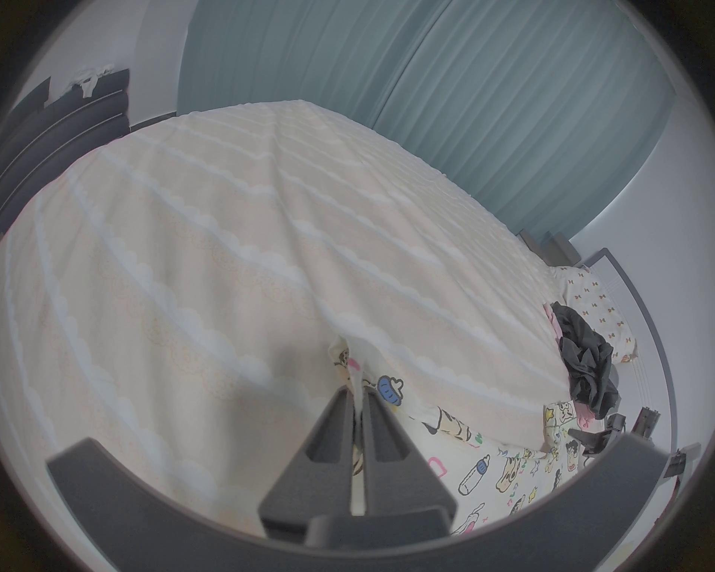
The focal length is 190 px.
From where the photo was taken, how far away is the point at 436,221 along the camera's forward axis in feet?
1.251

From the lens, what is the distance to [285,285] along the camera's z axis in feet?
0.493

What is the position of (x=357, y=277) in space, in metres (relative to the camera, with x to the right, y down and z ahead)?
(-0.001, -0.008, 0.195)

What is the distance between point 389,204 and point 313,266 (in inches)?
7.74

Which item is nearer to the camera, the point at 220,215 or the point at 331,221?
the point at 220,215

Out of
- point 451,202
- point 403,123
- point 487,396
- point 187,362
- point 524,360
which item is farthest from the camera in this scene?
point 403,123

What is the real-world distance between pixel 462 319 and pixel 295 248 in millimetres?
220

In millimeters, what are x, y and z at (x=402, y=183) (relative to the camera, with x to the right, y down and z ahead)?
(107, -244, 425)

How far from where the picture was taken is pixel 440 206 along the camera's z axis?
18.35 inches

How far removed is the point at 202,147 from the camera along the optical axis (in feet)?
0.694

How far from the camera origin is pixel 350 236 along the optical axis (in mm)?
229

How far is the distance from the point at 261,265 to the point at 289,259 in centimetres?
2.5

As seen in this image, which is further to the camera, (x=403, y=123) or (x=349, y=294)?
(x=403, y=123)

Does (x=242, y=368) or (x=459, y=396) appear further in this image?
(x=459, y=396)

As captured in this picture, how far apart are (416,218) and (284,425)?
35.4cm

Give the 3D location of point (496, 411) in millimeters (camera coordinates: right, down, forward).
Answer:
(166, 150, 176)

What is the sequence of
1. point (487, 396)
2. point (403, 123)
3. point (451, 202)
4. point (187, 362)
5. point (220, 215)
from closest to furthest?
point (187, 362) → point (220, 215) → point (487, 396) → point (451, 202) → point (403, 123)

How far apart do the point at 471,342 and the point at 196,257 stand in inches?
12.08

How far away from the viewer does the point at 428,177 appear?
607 millimetres

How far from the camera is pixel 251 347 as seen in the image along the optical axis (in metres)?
0.117

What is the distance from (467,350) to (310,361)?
0.185m

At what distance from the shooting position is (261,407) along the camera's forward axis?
100 mm

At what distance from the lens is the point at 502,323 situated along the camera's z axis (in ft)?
0.925
